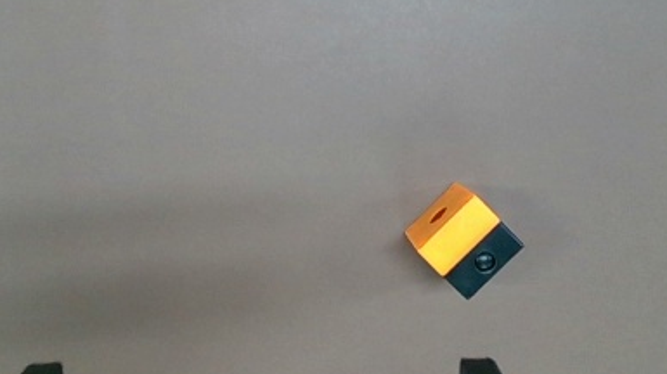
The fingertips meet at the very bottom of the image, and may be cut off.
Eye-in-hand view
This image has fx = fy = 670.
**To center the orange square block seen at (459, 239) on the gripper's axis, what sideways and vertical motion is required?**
right by 0.148 metres, down by 0.089 metres

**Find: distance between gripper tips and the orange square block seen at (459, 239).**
0.448 metres

